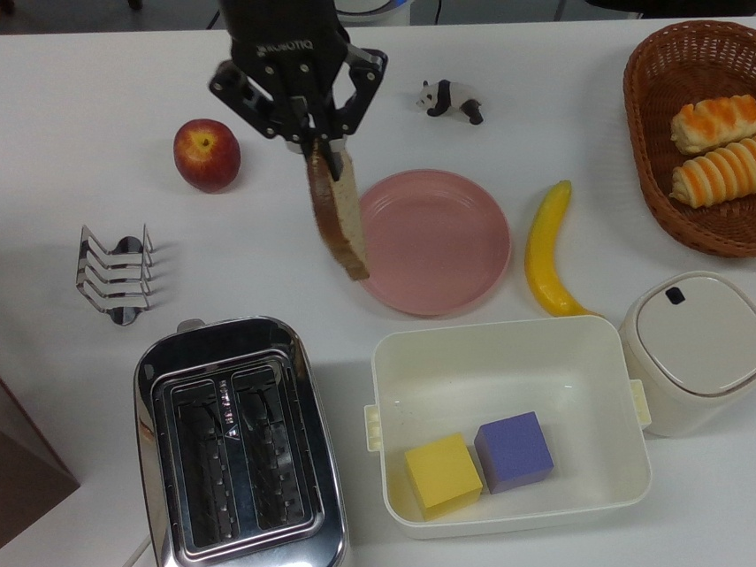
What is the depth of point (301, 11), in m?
0.50
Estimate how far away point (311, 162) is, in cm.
60.8
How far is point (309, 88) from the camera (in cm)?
55.1
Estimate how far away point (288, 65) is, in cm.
54.5
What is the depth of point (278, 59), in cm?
54.3
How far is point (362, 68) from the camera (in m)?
0.55
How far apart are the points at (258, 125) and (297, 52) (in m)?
0.07
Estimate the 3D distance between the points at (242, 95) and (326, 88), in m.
0.06
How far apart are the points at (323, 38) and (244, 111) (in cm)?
8.7
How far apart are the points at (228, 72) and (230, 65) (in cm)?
0.6
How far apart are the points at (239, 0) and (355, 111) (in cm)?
11.2
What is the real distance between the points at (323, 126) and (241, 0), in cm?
11.2
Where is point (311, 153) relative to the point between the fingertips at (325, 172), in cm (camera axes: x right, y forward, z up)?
-0.9, -1.6, 1.2
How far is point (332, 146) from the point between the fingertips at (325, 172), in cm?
3.3
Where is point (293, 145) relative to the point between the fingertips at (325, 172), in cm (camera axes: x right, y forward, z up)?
-2.2, -2.4, 1.6
